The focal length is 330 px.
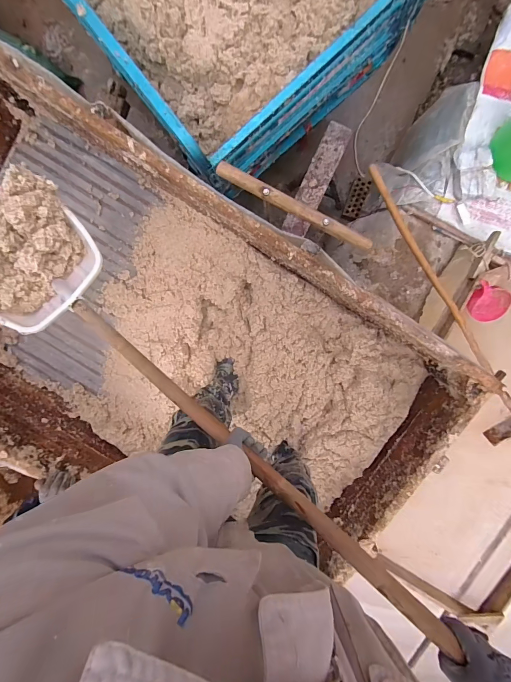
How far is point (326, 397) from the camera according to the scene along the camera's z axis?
124.8 centimetres

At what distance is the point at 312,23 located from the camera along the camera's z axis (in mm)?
1295

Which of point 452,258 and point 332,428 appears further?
point 452,258

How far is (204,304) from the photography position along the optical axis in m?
1.262

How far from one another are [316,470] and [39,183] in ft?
4.169

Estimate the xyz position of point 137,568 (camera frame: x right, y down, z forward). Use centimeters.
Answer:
(-7.9, 15.2, 22.2)

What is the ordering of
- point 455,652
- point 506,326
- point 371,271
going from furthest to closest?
1. point 506,326
2. point 371,271
3. point 455,652

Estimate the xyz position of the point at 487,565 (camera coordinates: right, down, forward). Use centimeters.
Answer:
(121.9, 117.7, 174.3)

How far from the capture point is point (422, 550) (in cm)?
183.3

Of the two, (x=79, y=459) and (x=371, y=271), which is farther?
(x=371, y=271)

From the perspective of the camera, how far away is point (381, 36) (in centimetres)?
137.9

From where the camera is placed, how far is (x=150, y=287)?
1.291 m

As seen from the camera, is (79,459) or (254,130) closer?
(79,459)

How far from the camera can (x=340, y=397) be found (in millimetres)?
1226

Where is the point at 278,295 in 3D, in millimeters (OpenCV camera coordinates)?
(80, -157, 1138)

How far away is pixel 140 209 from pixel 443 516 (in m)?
2.147

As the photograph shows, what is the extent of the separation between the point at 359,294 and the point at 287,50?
106.3 cm

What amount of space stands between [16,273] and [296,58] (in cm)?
126.0

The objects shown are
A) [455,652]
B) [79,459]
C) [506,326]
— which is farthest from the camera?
[506,326]

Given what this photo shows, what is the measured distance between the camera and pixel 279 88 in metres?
1.291

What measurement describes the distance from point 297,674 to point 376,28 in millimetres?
1824

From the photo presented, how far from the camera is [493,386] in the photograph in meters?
0.918

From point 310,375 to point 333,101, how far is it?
1363 mm
